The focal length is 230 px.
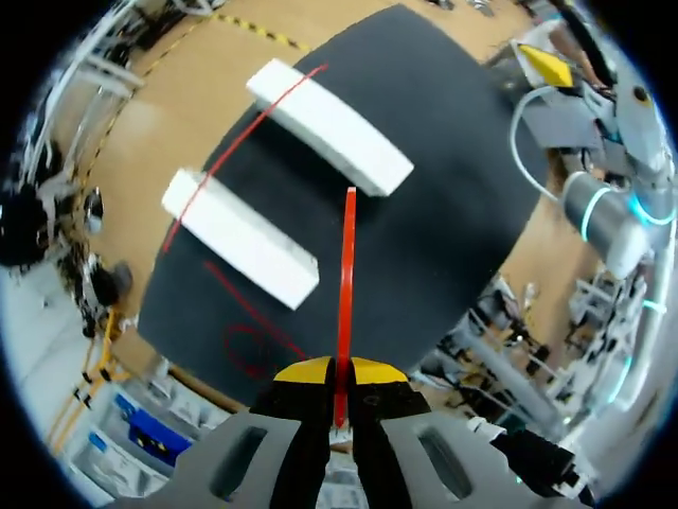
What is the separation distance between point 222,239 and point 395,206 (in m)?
0.312

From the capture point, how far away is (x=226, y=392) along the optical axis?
1.598 feet

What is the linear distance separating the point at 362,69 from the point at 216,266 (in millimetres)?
500

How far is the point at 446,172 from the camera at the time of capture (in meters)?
0.413

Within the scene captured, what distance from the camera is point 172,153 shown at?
908 millimetres

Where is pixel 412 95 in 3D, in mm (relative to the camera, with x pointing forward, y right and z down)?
(359, 143, -347)

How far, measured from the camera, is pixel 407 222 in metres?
0.430

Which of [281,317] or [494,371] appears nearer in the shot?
[281,317]

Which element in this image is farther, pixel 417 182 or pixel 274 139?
pixel 417 182

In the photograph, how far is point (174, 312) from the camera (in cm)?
39.8

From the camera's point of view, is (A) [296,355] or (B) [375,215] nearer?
(B) [375,215]

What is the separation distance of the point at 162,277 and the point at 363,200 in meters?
0.462

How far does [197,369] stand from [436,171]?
747 millimetres

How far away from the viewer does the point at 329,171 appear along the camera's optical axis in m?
0.382

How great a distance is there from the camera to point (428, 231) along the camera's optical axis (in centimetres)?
44.3

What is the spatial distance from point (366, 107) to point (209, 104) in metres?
1.136

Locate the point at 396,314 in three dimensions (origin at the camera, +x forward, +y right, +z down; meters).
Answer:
(0.486, 0.118, 0.117)

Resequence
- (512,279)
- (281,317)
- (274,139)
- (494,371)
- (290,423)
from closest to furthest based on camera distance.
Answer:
(290,423) < (274,139) < (281,317) < (494,371) < (512,279)

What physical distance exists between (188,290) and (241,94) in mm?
1133

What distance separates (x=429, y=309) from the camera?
0.498m

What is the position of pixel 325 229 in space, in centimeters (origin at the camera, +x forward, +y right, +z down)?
(41.1, -3.4, -6.0)

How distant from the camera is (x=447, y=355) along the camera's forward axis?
1.203m

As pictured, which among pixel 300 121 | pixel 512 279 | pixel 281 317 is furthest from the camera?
pixel 512 279
